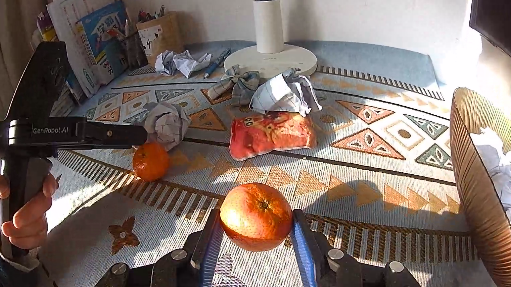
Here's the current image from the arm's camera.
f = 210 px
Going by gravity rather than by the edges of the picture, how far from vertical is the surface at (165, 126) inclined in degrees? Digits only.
27
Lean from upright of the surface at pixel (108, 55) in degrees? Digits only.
2
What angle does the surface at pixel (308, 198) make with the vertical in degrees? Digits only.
90
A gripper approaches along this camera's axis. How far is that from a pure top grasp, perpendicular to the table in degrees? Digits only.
45
